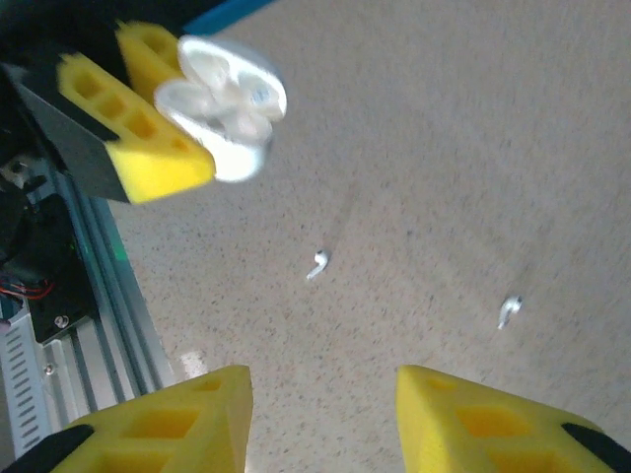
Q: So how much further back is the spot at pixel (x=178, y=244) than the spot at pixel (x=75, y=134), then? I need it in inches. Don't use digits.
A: Twelve inches
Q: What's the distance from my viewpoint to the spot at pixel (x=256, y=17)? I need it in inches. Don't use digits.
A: Twenty-four inches
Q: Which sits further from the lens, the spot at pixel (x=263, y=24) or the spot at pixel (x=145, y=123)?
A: The spot at pixel (x=263, y=24)
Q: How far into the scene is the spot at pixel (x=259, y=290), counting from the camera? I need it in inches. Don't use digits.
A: Sixteen inches
